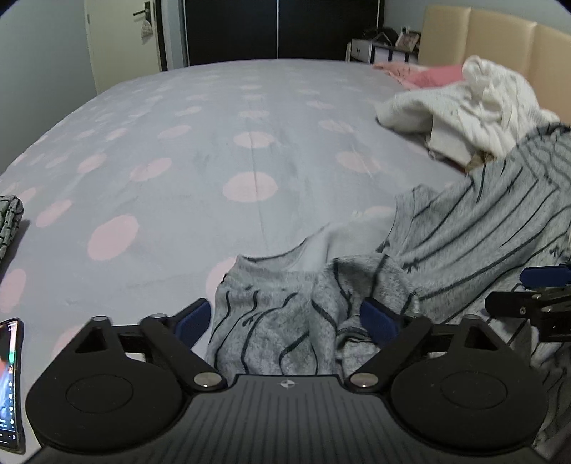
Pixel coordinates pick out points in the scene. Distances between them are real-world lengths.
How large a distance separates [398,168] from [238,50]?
2.208 meters

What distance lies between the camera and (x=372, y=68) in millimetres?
1184

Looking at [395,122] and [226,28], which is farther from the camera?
[226,28]

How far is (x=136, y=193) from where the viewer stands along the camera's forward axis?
1.079 feet

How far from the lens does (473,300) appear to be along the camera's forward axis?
172 mm

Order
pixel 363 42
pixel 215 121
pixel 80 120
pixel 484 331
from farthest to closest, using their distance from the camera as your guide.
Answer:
pixel 363 42
pixel 80 120
pixel 215 121
pixel 484 331

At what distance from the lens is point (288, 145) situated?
1.399 ft

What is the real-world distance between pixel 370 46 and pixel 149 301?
1.848m

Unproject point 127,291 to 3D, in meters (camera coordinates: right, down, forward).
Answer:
(-0.150, 0.051, 0.217)

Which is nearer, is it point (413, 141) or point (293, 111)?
point (413, 141)

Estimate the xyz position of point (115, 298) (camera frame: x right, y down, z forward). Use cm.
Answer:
(-16.2, 5.7, 21.0)

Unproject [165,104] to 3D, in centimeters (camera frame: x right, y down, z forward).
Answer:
(-34.6, -38.2, 64.1)

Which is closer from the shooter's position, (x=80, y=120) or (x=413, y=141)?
(x=413, y=141)

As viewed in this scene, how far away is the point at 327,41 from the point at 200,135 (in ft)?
6.968

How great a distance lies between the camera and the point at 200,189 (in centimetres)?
33.3

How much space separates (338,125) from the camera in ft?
1.652

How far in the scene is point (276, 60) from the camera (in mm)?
1209

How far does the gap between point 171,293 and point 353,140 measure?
0.396 metres

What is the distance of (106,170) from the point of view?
1.259ft

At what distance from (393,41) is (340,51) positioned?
59.7cm

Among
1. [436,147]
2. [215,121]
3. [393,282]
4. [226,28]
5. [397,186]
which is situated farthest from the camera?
[226,28]

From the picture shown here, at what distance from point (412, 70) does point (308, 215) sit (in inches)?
43.09

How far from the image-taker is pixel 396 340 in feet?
0.256
